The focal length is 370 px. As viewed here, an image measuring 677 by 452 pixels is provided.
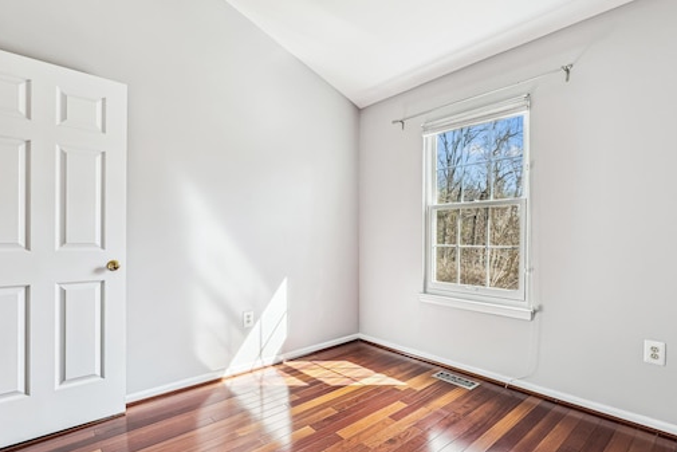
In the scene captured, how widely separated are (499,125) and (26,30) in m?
2.94

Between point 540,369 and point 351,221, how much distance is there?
2087 mm

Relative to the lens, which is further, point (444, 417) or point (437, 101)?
point (437, 101)

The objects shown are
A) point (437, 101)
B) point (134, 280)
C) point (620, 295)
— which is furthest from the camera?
point (437, 101)

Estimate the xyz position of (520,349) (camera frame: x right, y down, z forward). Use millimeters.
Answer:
(1262, 850, 2447)

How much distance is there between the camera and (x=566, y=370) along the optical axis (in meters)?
2.23

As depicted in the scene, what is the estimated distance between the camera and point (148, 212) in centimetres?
252

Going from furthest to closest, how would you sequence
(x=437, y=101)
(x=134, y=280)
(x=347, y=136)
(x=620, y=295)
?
1. (x=347, y=136)
2. (x=437, y=101)
3. (x=134, y=280)
4. (x=620, y=295)

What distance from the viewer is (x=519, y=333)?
246cm

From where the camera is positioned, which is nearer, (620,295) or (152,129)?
(620,295)

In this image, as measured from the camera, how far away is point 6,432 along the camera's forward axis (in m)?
1.97

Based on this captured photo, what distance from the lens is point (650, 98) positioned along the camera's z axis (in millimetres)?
1930

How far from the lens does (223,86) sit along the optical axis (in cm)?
286

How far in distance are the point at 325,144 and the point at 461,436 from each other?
2.60 m

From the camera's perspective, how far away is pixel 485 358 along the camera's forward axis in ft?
8.69

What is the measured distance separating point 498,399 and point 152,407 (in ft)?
7.25

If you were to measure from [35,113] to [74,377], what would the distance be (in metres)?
1.44

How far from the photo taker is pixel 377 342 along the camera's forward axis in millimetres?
3546

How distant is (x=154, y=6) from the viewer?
8.48 ft

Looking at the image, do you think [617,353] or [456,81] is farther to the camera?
[456,81]

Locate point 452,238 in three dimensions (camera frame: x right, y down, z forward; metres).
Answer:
(0.94, 0.10, 2.98)

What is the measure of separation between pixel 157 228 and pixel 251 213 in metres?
0.69

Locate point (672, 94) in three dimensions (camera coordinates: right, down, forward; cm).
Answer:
(179, -71, 186)
